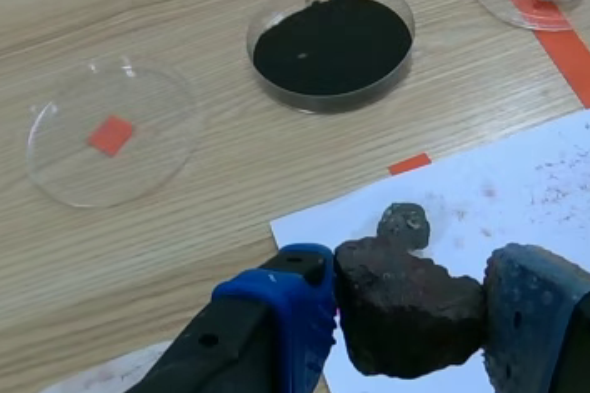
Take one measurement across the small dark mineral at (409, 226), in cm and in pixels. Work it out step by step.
True size: about 2.2 cm
Edges: (384, 215), (429, 235)
Size in the image = sqrt((429 - 384)^2 + (235 - 215)^2) = 49 px
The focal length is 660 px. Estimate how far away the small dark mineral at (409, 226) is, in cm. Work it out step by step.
Distance = focal length * true size / size in the image = 660 * 2.2 / 49 = 29.6 cm
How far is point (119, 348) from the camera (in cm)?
28.1
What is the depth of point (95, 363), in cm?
28.0
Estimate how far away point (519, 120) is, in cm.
31.9
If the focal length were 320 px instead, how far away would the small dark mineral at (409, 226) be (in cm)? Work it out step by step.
Distance = focal length * true size / size in the image = 320 * 2.2 / 49 = 14.4 cm
